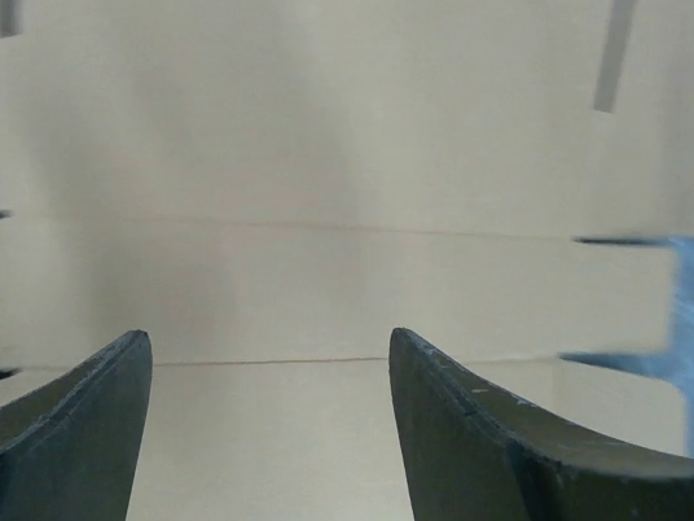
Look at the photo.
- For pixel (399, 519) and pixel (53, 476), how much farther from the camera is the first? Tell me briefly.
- It's 18.3 cm deeper.
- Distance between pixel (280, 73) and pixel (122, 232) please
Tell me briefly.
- Looks like 9.3 cm.
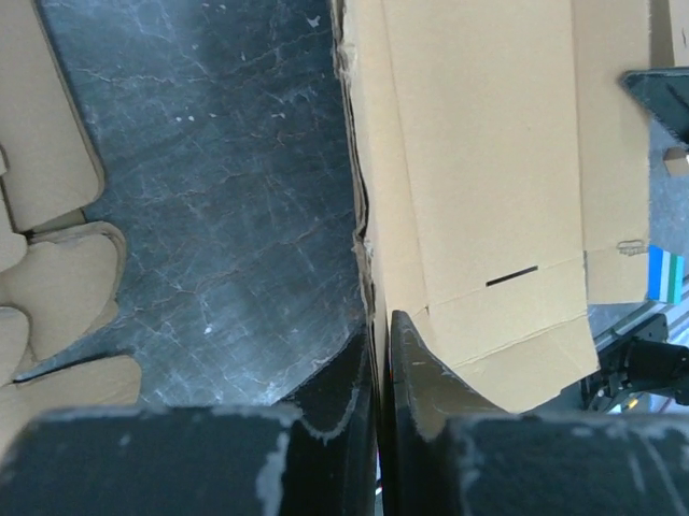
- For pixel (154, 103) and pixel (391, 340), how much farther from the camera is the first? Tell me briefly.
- It's 17.7 cm deeper.
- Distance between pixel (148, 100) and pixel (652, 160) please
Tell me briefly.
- Looks like 60.9 cm.
